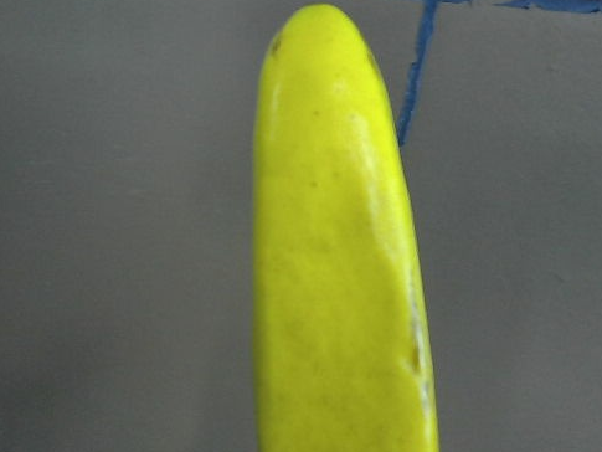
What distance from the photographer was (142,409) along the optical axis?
40.3cm

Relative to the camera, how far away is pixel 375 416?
0.11m

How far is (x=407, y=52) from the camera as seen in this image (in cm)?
37.4

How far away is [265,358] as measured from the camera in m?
0.12

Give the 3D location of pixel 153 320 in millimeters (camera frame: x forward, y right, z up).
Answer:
(407, -104, -67)

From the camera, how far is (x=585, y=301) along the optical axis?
0.33 meters

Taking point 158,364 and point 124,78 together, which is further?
point 124,78

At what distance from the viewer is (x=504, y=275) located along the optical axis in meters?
0.34

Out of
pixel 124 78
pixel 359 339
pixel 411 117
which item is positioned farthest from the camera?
pixel 124 78

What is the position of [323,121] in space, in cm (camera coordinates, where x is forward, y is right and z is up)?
(12.0, 0.5, 2.2)

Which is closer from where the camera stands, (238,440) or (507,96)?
(507,96)

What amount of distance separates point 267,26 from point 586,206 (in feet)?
0.79

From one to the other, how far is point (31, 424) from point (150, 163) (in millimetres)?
213

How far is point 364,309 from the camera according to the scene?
0.367ft

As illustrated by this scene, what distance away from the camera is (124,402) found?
1.337ft

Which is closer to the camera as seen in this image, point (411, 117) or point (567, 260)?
point (567, 260)

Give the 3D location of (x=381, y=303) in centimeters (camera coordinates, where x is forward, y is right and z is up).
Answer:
(11.2, 1.6, -1.5)

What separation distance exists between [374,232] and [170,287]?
0.31 m

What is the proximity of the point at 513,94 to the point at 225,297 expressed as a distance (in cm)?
22.7

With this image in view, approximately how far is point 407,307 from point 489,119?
0.27 meters

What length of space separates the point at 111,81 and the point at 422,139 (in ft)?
0.80

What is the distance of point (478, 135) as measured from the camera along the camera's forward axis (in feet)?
1.17

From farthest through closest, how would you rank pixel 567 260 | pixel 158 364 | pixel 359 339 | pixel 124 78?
pixel 124 78 → pixel 158 364 → pixel 567 260 → pixel 359 339
